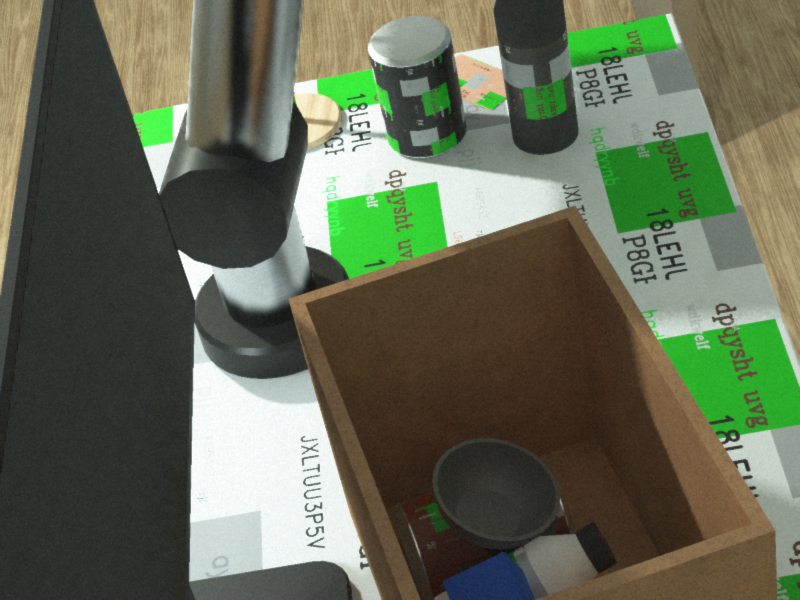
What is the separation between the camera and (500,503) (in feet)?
3.69

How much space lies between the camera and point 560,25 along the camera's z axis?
1.46m

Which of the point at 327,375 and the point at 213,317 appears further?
the point at 213,317

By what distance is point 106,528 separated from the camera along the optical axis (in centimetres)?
88.1

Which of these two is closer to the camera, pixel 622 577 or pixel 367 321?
pixel 622 577

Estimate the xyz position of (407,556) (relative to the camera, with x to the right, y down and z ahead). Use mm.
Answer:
(5, 179, 1203)

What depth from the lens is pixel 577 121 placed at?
1544 millimetres

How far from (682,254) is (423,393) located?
1.051 ft

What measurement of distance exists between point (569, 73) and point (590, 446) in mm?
379

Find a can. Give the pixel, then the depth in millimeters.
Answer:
(418, 86), 1501 millimeters

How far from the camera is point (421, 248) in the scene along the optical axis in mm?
1471

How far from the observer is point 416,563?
1.15 meters

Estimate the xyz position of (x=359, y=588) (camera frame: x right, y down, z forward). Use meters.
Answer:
(-0.029, 0.204, 1.218)

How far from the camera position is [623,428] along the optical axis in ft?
3.85

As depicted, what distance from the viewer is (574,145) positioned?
1.54 meters

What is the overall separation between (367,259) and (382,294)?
0.34m

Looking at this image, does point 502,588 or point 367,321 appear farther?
point 367,321

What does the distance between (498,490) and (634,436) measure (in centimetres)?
9.9
